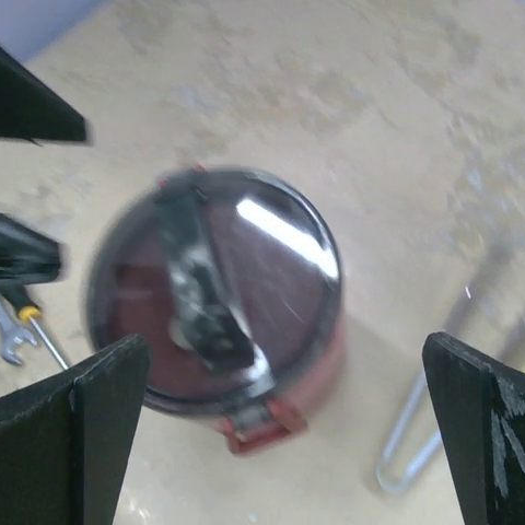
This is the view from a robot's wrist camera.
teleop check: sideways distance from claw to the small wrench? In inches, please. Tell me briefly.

Measured left/right from the fingertips, the small wrench sits 10.4 inches to the left.

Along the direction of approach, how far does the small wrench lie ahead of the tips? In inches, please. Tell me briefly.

The along-axis distance from the fingertips to the small wrench works out to 7.2 inches.

